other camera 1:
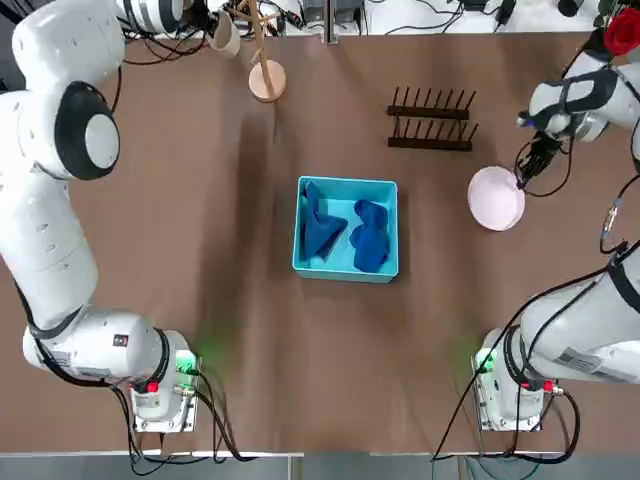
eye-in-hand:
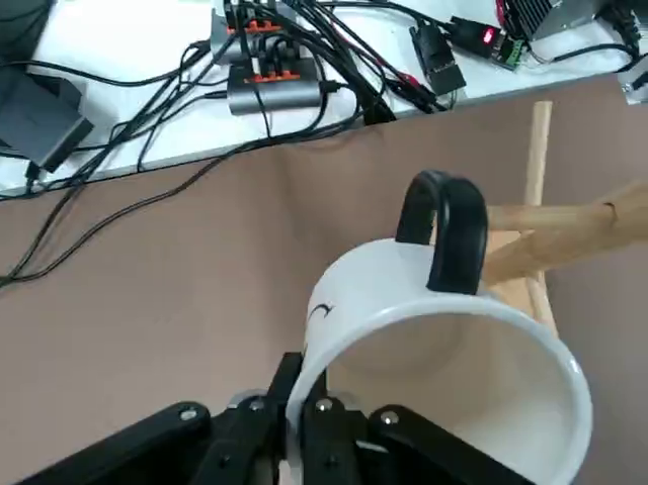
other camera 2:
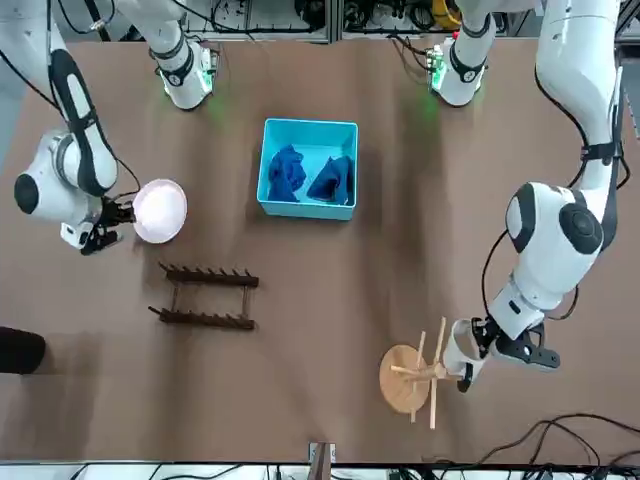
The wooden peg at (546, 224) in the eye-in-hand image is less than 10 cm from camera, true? No.
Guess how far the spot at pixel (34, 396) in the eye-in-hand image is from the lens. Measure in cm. 35.7 cm.
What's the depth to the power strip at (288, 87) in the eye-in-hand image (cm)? 39.3 cm.
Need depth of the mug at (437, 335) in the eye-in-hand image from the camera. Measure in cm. 18.4 cm.
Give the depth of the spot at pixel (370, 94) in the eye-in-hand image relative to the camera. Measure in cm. 39.6 cm.
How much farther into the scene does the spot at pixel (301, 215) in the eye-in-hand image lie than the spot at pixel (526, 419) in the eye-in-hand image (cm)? 24.6 cm.
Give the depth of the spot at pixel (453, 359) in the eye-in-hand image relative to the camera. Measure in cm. 18.0 cm.
